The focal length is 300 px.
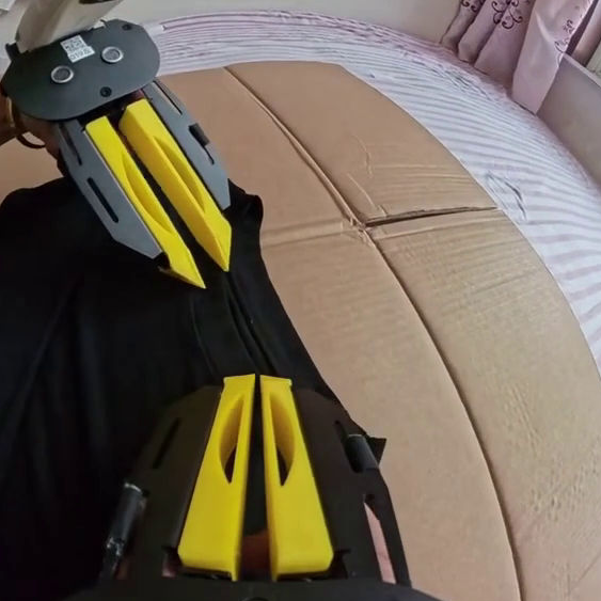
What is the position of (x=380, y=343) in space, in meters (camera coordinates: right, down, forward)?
(0.072, 0.035, 0.262)

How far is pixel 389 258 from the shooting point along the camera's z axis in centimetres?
31.9

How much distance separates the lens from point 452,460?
217 millimetres

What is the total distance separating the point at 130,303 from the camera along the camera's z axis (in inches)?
8.91

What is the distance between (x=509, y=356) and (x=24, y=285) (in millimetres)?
502

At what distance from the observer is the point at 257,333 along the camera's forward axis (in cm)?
23.3

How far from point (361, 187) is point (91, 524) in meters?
0.438

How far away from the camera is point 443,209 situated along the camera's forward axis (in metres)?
0.389

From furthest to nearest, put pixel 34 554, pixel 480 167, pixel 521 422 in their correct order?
pixel 480 167 > pixel 521 422 > pixel 34 554

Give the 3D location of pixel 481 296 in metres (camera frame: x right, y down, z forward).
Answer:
(0.208, -0.015, 0.320)

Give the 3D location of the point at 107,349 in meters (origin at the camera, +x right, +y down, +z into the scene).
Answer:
(-0.150, 0.031, 0.201)

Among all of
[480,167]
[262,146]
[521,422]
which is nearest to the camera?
[521,422]

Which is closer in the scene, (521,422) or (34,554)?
(34,554)

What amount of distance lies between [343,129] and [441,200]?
0.599ft

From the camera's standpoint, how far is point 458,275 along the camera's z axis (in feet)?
1.074

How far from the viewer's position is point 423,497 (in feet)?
0.644

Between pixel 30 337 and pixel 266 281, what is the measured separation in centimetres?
21.4

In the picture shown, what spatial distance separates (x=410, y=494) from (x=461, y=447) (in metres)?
0.067

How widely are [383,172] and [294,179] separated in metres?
0.132

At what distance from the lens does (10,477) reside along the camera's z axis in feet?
0.417

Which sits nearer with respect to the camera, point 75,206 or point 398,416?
point 398,416

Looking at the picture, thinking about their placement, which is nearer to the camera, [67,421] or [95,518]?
[95,518]

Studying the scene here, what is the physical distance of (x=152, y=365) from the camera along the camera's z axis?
0.202 m
